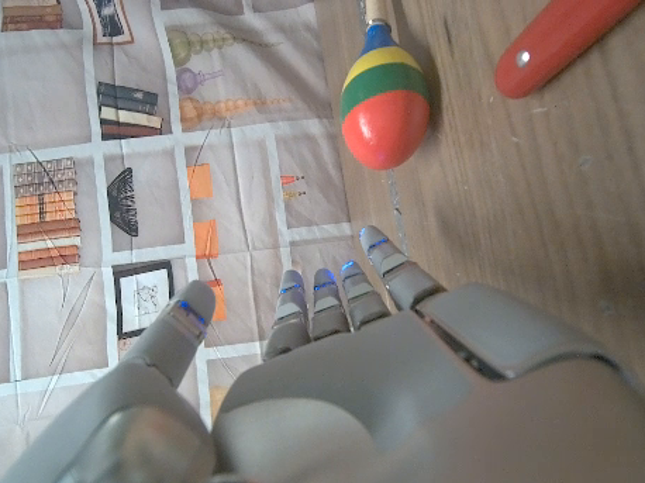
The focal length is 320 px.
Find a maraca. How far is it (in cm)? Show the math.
Location: (383, 92)
Opposite edges: (344, 85), (426, 85)
Apparent size = 426 - 344 = 82 px
Actual size ≈ 4.8 cm
Distance = focal length · actual size / apparent size = 320 · 4.8 / 82 = 18.7 cm
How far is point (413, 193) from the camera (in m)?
0.25
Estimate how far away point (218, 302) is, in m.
0.52
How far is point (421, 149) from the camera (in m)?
0.22
